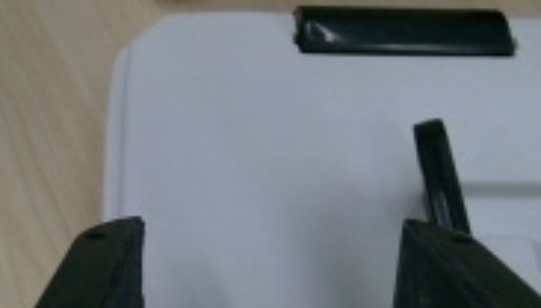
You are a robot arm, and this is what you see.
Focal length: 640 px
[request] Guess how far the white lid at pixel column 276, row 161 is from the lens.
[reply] Maybe 17.5 centimetres.
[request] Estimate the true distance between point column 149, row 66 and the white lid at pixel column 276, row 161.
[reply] It comes to 4.6 centimetres.
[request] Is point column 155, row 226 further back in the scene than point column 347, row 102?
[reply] no
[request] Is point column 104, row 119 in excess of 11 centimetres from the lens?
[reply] yes
